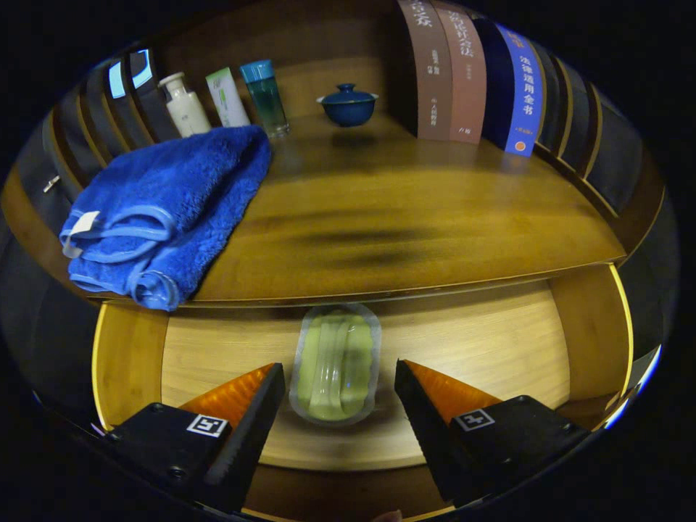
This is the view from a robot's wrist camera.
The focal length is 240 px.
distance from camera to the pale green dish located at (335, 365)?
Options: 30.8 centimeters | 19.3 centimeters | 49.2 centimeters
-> 19.3 centimeters
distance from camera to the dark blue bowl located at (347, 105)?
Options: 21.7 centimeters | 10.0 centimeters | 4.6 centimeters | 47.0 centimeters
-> 21.7 centimeters
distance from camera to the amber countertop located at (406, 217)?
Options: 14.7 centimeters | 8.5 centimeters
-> 14.7 centimeters
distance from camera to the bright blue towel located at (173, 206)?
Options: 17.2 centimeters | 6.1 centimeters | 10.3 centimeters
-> 10.3 centimeters
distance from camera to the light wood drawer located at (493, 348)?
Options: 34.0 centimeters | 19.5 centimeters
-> 19.5 centimeters
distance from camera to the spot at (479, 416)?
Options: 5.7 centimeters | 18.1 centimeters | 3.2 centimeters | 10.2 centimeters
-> 5.7 centimeters
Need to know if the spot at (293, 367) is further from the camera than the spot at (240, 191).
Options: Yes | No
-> Yes
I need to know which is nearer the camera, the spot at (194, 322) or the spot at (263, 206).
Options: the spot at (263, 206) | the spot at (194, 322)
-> the spot at (263, 206)
